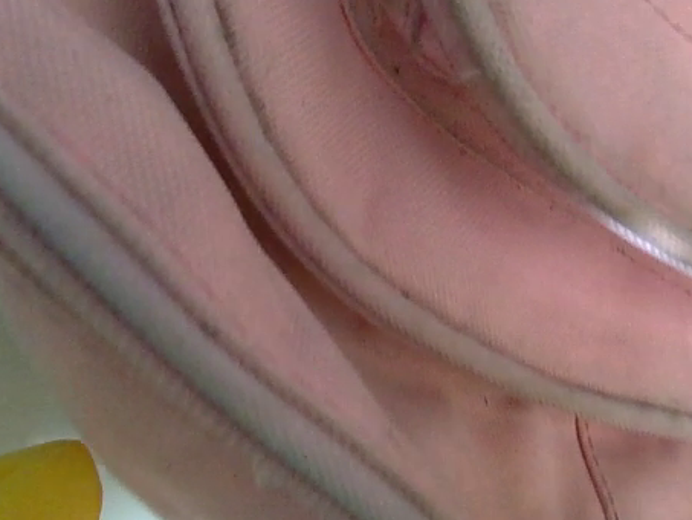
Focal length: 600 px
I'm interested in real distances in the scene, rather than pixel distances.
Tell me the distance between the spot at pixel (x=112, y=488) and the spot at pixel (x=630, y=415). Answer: roughly 0.102 metres
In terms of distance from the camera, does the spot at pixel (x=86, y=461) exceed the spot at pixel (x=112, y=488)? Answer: no
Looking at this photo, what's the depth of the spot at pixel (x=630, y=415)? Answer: roughly 0.115 metres
